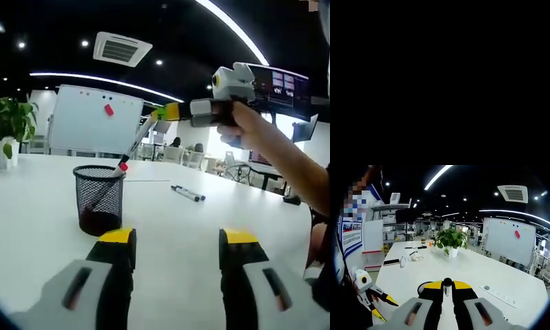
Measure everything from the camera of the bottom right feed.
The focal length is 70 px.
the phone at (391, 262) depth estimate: 20 in
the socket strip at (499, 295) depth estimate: 10 in
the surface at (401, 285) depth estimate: 12 in
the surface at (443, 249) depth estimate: 44 in
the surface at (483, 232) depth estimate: 188 in
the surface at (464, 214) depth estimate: 188 in
